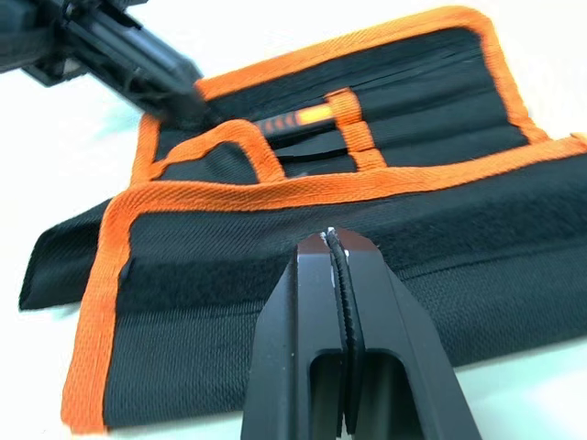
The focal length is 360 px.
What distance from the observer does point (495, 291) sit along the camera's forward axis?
0.324 feet

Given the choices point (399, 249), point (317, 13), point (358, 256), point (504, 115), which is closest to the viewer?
point (358, 256)

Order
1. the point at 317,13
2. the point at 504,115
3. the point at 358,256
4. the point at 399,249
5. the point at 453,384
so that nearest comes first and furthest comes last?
1. the point at 453,384
2. the point at 358,256
3. the point at 399,249
4. the point at 504,115
5. the point at 317,13

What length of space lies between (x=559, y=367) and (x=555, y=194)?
0.050m

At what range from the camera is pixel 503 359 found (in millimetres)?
96

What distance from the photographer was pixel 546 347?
0.315 ft

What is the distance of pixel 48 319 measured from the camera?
0.116m

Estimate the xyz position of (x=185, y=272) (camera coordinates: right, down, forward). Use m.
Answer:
(-0.033, 0.017, 0.111)

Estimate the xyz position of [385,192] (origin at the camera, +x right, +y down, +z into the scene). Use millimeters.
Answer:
(33, -9, 126)

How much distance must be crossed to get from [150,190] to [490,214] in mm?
109

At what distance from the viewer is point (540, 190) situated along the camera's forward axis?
0.110m

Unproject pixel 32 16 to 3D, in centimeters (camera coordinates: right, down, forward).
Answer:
(-9.9, -7.7, 13.5)

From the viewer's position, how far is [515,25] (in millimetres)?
177

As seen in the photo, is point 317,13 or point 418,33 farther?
point 317,13

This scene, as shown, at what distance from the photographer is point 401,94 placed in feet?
0.495

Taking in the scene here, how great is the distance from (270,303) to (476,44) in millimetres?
160

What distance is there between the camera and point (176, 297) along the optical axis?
0.109 meters

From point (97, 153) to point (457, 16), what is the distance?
18.0cm

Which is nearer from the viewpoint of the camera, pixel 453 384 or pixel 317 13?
pixel 453 384

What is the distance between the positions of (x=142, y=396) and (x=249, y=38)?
7.57 inches

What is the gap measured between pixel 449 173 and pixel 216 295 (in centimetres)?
9.0

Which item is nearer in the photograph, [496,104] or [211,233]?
[211,233]

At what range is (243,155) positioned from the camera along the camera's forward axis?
144 mm
